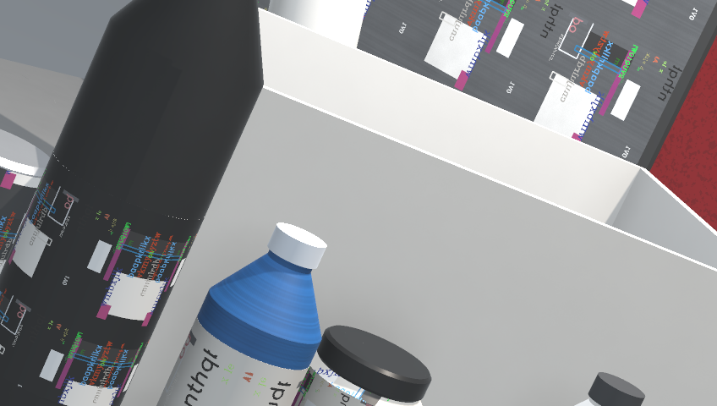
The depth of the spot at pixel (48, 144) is 71.3 inches.
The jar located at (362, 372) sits 46.0 inches from the camera.
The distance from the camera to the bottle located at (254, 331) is 44.9 inches.
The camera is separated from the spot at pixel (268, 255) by 45.8 inches.
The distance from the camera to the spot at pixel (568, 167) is 61.4 inches.
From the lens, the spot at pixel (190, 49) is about 42.6 inches away.
